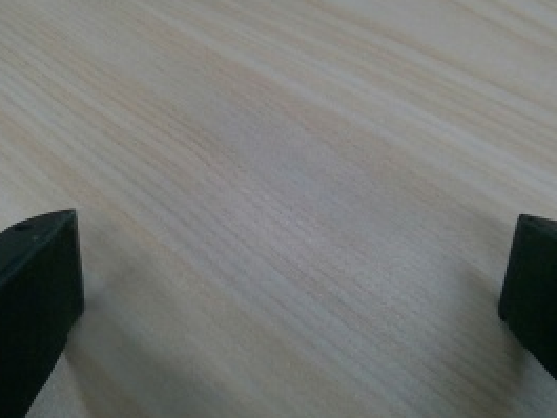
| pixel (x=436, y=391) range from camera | 3.7 in |
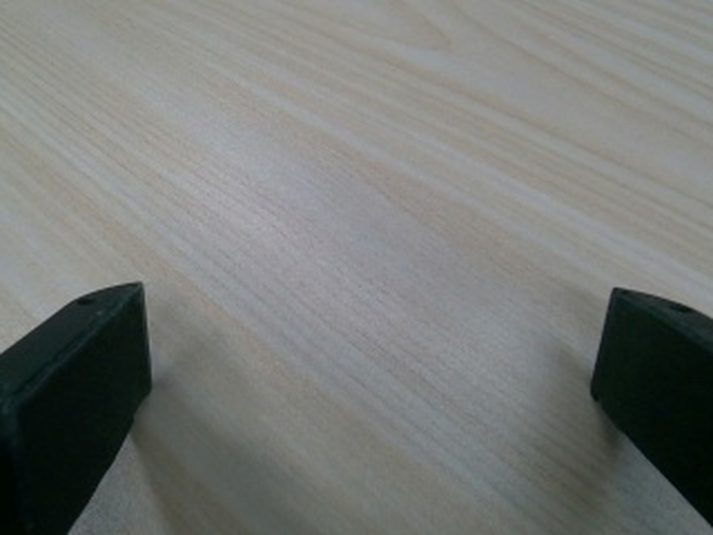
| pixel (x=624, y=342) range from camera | 3.2 in |
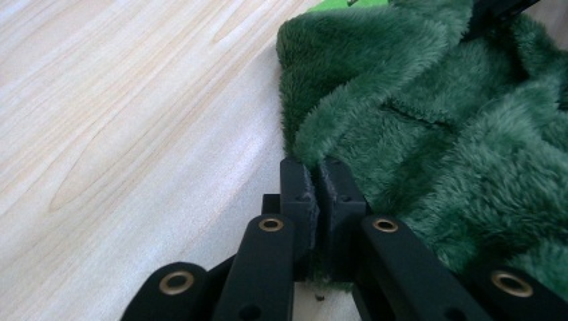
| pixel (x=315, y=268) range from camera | 3.4 in |
